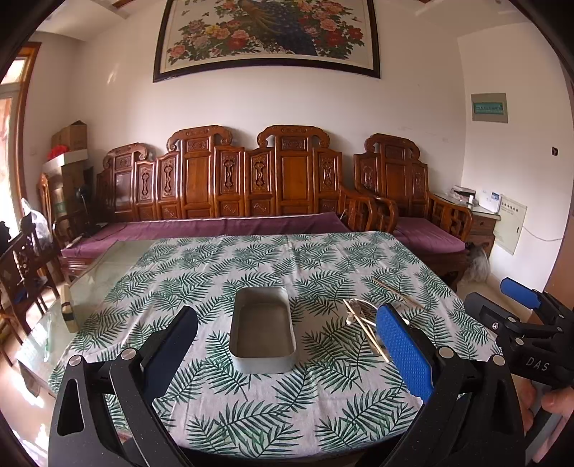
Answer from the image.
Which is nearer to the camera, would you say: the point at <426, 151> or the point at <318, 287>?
The point at <318, 287>.
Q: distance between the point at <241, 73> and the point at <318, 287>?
Roughly 62.6 inches in a straight line.
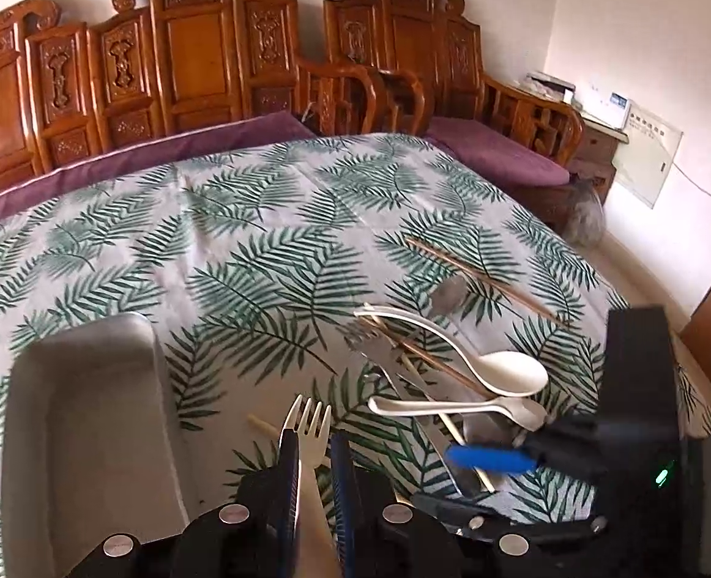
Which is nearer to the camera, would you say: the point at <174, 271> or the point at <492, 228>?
The point at <174, 271>.
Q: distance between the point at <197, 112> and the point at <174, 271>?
Roughly 38.7 inches in a straight line.
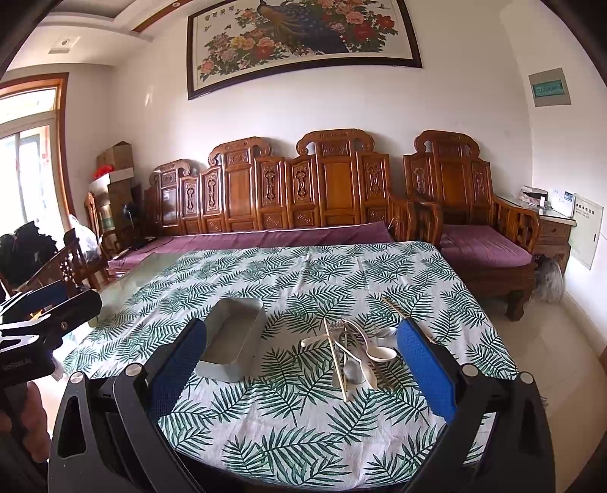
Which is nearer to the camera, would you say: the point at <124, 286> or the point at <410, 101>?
The point at <124, 286>.
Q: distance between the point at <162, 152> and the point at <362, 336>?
Roughly 85.1 inches in a straight line.
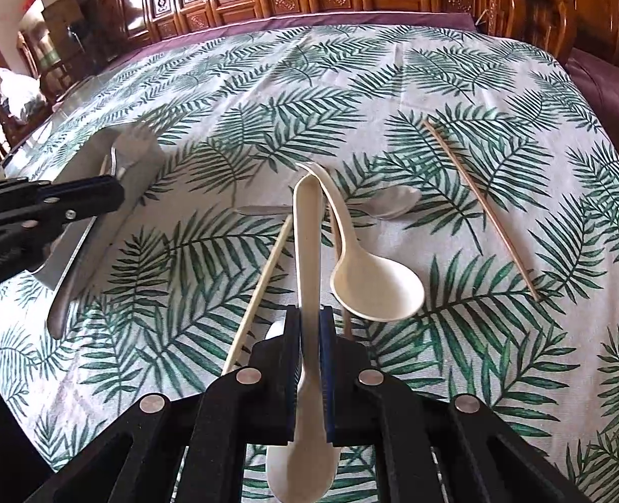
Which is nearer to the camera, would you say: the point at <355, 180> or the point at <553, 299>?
The point at <553, 299>.
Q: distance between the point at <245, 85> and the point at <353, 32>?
Roughly 10.0 inches in a straight line.
